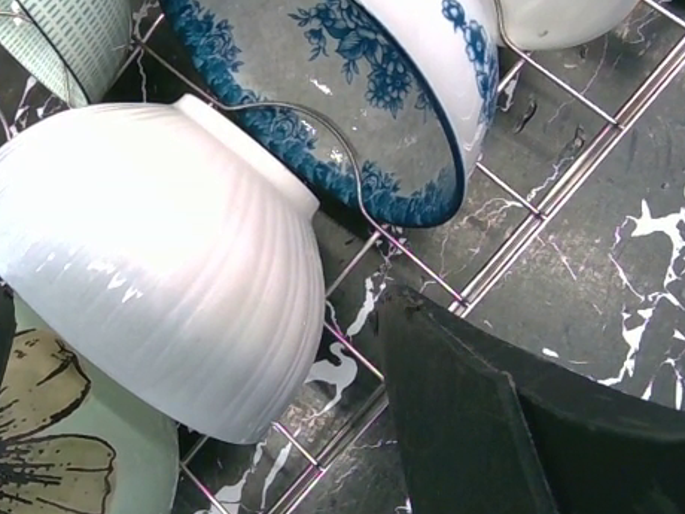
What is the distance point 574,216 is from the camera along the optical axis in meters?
0.277

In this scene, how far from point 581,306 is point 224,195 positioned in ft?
0.561

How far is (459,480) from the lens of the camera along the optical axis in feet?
0.353

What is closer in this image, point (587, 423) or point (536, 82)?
point (587, 423)

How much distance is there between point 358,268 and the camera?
283 millimetres

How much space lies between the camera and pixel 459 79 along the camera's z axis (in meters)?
0.156

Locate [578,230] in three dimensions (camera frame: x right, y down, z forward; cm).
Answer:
(9.2, -1.1, 27.6)

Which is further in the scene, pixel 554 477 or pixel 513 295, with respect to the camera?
pixel 513 295

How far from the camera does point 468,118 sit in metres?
0.162

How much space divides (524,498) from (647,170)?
0.221 meters

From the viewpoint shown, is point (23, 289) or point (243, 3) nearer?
point (23, 289)

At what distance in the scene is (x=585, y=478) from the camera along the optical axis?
0.239ft

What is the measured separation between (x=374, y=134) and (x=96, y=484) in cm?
15.0

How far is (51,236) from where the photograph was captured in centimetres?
14.0

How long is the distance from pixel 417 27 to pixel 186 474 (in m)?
0.219

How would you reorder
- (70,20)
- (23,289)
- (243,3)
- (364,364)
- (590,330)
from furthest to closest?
(590,330)
(364,364)
(243,3)
(70,20)
(23,289)

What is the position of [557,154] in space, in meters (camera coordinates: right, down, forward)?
(0.085, -0.042, 0.279)

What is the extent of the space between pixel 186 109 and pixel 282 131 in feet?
0.247

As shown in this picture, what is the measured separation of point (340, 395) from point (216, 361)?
137mm

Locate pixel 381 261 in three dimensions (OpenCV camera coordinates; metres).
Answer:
(0.015, 0.002, 0.282)

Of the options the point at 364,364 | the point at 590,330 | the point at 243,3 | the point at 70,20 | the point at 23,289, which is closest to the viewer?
the point at 23,289

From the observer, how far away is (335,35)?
23.6 cm

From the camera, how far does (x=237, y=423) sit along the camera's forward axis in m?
0.161
